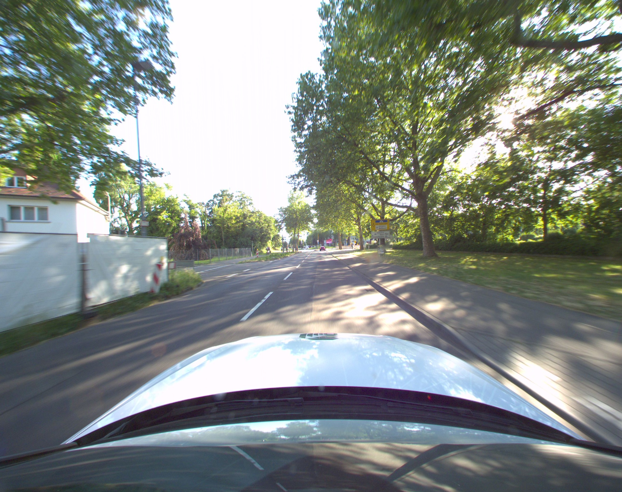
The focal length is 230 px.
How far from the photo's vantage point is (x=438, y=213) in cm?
3672

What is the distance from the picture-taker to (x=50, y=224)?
22356 millimetres

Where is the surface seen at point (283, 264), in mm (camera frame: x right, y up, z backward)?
(-2928, -1740, -21129)

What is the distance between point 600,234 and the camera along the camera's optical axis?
14.4m

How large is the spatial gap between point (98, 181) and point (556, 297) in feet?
57.3

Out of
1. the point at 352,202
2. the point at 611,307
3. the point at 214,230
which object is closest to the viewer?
the point at 611,307

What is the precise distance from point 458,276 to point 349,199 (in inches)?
937

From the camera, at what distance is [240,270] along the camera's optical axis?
55.6ft

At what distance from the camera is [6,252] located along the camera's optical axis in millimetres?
4233

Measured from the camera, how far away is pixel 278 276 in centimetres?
1188

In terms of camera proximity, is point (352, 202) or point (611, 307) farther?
point (352, 202)

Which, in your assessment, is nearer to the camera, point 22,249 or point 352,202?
point 22,249

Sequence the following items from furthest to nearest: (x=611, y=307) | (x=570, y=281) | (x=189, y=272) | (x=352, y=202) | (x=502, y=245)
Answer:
(x=352, y=202) → (x=502, y=245) → (x=189, y=272) → (x=570, y=281) → (x=611, y=307)

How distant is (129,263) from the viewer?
276 inches

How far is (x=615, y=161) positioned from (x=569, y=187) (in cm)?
594

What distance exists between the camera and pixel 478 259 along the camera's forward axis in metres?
16.9

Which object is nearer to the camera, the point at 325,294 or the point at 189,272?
the point at 325,294

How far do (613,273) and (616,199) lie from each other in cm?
829

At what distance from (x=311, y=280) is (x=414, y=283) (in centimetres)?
420

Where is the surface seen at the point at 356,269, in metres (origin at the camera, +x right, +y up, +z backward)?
(2.49, -1.50, -14.03)

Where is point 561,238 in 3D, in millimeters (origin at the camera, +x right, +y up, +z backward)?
(17363, 443, -16407)

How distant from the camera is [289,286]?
8.70 meters

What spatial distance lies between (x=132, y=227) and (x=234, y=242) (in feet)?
72.7
